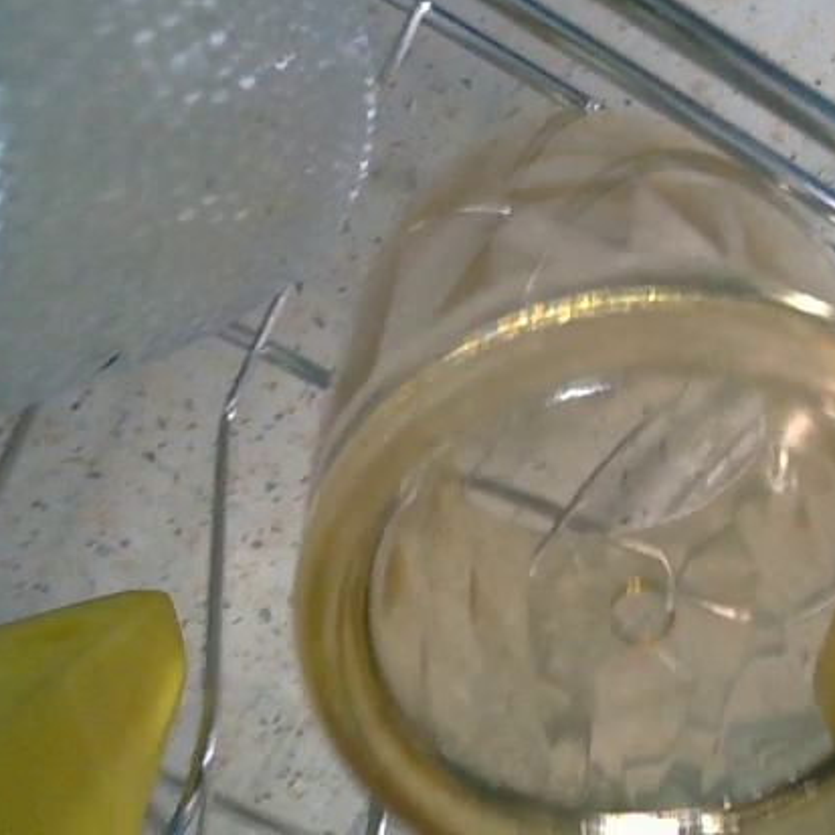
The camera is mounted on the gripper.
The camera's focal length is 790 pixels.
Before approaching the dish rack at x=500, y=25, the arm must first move 2 mm to the left and 60 mm up.
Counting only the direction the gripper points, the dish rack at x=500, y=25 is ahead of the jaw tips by 86 mm.
